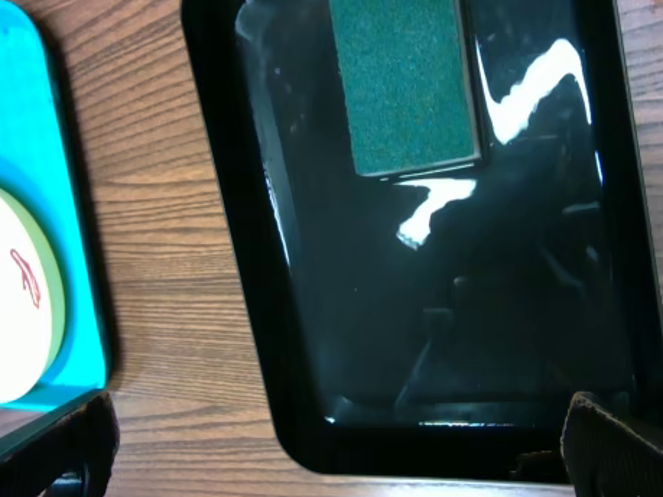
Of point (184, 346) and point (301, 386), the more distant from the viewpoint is point (184, 346).
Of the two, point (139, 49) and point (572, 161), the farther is point (139, 49).
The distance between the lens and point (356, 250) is 26 centimeters.
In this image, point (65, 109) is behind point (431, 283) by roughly 8 centimeters.
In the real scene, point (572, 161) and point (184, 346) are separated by 27 centimeters, point to point.
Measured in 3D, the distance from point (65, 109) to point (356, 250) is 24 centimeters.
